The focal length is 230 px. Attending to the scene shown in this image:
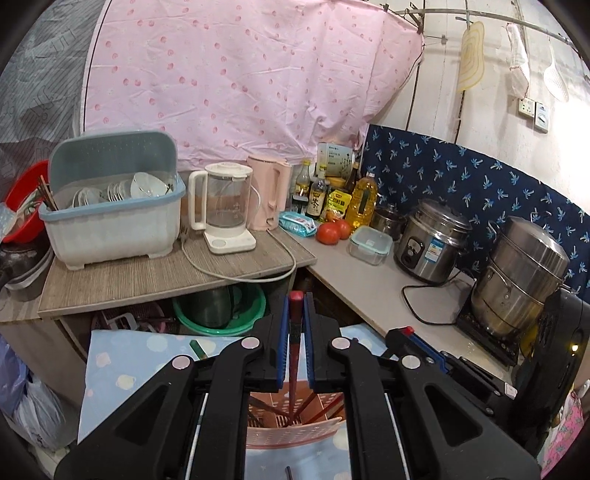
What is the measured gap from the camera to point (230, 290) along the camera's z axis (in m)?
0.73

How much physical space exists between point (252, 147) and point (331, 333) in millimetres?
846

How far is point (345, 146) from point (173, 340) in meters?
1.14

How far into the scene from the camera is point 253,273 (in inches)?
22.49

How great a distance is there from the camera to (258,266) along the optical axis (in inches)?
23.58

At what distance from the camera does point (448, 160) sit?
0.78m

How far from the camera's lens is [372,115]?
103.7cm

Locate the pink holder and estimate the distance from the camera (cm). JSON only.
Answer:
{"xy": [291, 428], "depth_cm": 18.8}

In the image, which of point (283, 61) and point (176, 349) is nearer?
point (176, 349)

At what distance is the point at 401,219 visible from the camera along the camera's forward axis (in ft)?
3.12

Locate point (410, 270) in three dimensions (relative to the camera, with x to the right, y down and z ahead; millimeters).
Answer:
(409, 107, 728)

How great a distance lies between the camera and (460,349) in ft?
1.48

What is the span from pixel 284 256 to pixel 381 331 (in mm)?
344

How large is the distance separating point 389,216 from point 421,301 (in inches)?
17.78

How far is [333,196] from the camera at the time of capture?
0.98 m

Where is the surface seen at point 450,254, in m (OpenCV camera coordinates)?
(0.531, 0.051, 0.647)

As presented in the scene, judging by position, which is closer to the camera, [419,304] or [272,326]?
[272,326]

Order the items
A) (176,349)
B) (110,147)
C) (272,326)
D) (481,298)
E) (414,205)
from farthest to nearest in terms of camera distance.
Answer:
(414,205) > (481,298) > (110,147) > (176,349) > (272,326)
